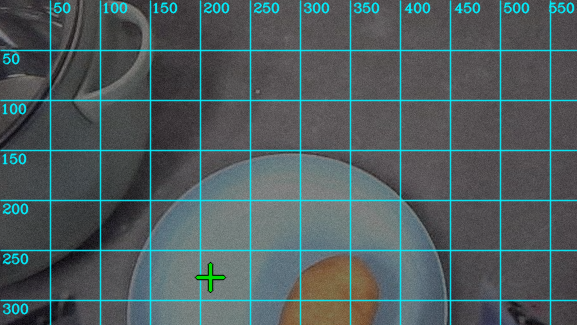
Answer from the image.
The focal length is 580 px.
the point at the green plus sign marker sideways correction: 49 millimeters to the left
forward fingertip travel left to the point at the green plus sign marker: 227 millimeters
